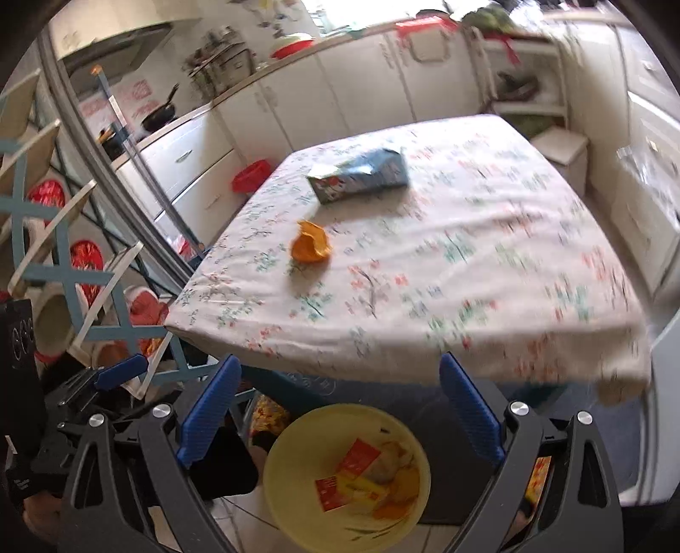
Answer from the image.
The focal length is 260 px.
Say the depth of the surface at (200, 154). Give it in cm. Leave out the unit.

121.8

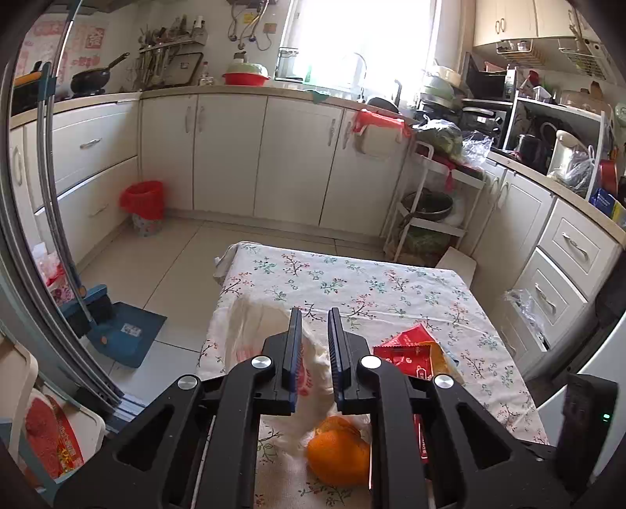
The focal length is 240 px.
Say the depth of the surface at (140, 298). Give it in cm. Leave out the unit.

77.0

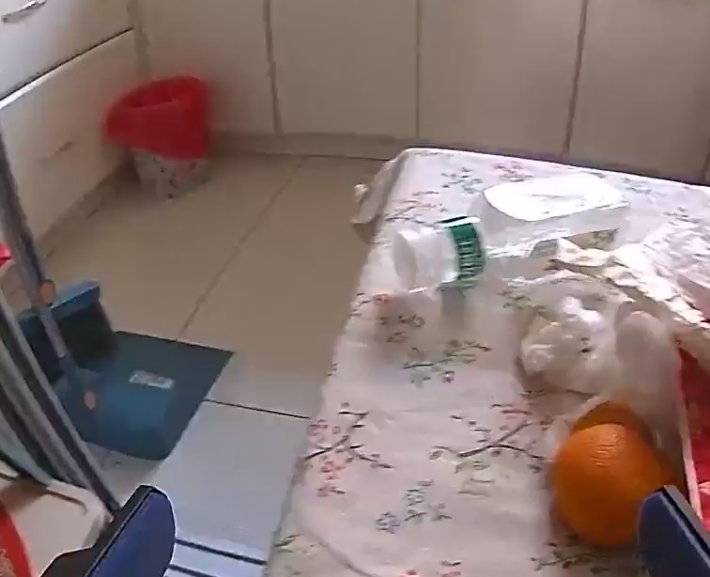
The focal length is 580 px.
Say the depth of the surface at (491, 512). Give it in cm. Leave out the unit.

24.6

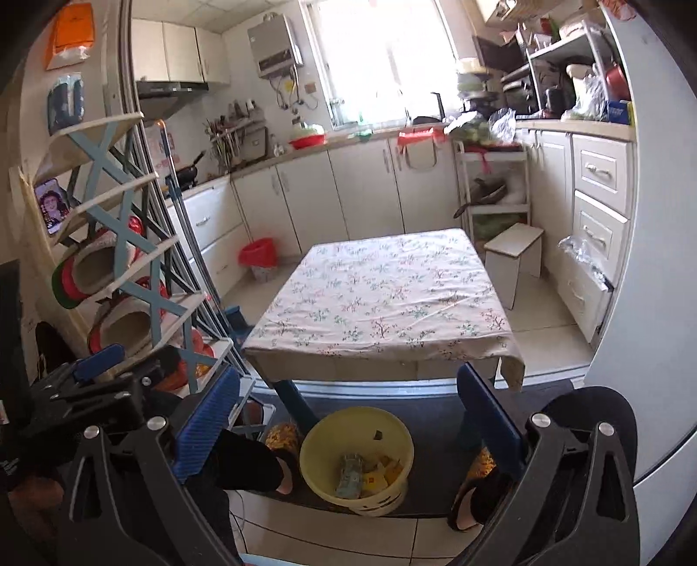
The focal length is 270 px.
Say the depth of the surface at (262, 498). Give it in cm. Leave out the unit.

57.0

